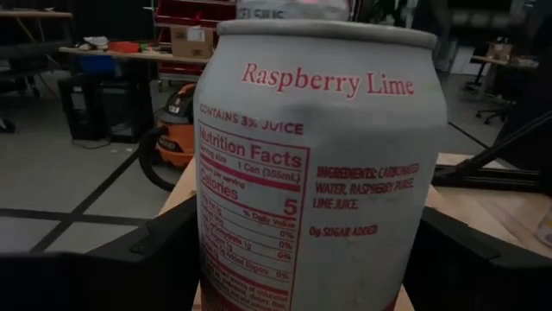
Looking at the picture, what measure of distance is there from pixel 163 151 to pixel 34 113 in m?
1.947

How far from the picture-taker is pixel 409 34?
53 mm

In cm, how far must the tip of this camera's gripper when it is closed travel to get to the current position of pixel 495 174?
78.2

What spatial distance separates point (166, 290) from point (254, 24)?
6.2 centimetres

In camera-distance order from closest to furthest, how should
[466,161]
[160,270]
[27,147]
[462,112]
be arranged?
[160,270], [466,161], [27,147], [462,112]

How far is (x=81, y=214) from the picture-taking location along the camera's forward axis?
1.633 meters

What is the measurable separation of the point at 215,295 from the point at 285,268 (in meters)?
0.028

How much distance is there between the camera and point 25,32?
271.5 centimetres

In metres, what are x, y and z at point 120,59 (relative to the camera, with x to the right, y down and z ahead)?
(-1.411, -0.886, 2.480)

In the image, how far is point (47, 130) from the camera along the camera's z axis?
2.601 metres

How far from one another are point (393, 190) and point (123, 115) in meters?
2.751

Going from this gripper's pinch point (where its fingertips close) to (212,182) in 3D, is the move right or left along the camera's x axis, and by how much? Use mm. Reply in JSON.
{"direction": "left", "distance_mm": 25}

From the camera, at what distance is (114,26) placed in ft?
10.689

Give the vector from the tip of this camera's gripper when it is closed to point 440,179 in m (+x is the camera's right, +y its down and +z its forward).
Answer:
(0.358, 0.028, 0.518)

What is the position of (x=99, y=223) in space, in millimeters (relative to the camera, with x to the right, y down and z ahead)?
(-1018, 371, 1581)

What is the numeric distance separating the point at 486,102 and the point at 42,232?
18.392 feet

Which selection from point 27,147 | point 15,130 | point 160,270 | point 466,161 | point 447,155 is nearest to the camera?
point 160,270

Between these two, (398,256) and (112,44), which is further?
(112,44)

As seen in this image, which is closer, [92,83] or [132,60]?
[92,83]

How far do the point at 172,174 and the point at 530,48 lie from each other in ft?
6.808

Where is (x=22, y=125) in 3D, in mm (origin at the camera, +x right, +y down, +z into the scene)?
(-2414, -308, 2615)

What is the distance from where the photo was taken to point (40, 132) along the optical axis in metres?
2.529

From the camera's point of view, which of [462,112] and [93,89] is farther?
[462,112]

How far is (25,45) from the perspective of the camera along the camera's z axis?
2.619 metres

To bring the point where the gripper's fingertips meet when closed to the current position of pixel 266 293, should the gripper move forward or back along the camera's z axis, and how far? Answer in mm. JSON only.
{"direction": "back", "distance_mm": 45}

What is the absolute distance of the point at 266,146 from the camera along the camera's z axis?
0.174 feet

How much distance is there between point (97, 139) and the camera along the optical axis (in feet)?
8.182
